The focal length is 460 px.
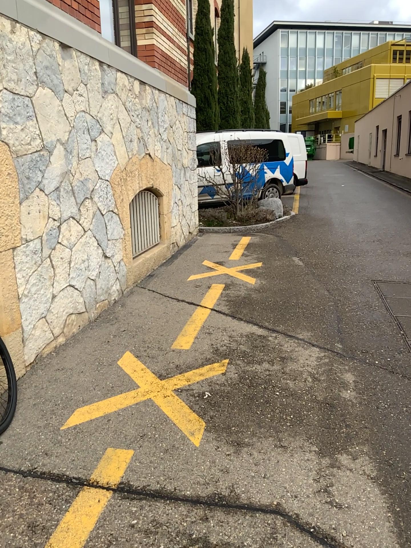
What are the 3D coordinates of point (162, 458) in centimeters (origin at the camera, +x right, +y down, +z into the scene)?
(-21, 96, 231)

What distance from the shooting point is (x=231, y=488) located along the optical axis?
210 cm

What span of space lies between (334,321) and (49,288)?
2.46 metres

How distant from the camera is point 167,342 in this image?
367 cm

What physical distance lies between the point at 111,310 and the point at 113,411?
6.29 feet

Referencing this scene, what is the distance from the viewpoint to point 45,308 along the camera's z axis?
335cm

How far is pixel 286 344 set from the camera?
3631mm

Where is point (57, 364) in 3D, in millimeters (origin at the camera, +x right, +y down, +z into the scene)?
(-1059, 692, 3289)

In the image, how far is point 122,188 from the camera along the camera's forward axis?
4.68m

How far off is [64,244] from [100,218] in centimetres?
73

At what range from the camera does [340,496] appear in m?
2.04

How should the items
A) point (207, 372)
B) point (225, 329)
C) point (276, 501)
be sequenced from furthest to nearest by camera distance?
point (225, 329)
point (207, 372)
point (276, 501)

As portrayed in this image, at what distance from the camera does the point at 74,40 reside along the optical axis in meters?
3.67

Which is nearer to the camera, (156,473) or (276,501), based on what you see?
(276,501)

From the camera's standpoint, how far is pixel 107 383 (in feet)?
9.98

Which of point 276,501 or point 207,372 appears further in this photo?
point 207,372

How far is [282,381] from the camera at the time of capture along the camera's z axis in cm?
305

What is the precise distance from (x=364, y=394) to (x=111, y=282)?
267 centimetres

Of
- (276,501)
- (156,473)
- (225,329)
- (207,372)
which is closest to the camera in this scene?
(276,501)

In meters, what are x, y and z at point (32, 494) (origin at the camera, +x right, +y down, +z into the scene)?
(-0.78, 1.03, 2.07)

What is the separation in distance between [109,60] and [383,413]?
376 centimetres

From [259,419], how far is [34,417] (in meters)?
1.30

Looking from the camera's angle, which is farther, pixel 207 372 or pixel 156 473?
pixel 207 372
